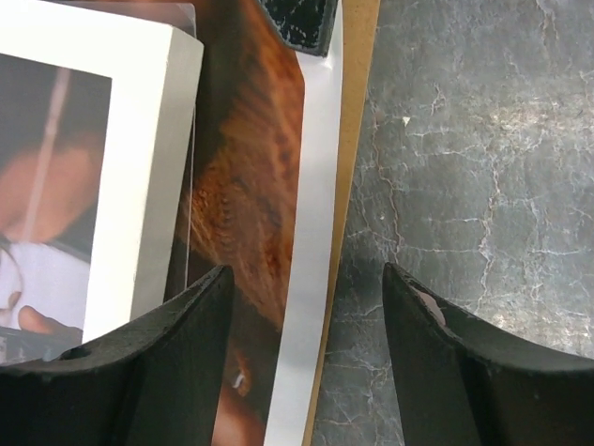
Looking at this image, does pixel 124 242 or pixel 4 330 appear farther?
pixel 4 330

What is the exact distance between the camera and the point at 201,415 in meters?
0.106

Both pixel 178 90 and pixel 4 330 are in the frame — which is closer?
pixel 178 90

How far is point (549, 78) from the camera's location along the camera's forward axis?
0.433 ft

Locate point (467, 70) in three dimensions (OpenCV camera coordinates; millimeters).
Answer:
(60, -53, 139)

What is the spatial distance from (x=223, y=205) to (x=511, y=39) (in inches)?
4.75

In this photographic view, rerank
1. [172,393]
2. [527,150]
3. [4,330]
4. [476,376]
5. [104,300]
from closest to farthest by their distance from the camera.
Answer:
1. [476,376]
2. [172,393]
3. [527,150]
4. [104,300]
5. [4,330]

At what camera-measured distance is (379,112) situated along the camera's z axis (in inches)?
5.86

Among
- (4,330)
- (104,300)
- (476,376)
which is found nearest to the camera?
(476,376)

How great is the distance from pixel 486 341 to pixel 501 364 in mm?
20

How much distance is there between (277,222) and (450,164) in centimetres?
6.9

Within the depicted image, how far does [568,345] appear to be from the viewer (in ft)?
0.457

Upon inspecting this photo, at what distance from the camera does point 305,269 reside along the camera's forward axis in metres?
0.161

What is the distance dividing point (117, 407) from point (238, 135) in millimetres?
118

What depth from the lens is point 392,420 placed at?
161mm

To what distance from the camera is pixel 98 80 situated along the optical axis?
150 millimetres

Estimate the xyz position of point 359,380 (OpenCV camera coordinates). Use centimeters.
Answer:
(2.6, 6.4, 16.3)

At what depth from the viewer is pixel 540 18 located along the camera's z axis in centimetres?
13.1

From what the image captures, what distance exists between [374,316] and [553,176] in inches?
3.20

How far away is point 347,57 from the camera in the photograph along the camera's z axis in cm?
14.8

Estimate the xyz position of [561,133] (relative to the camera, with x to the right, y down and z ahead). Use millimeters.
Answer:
(89, -30, 133)

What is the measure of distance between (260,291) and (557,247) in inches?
4.38

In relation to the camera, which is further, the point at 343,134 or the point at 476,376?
the point at 343,134
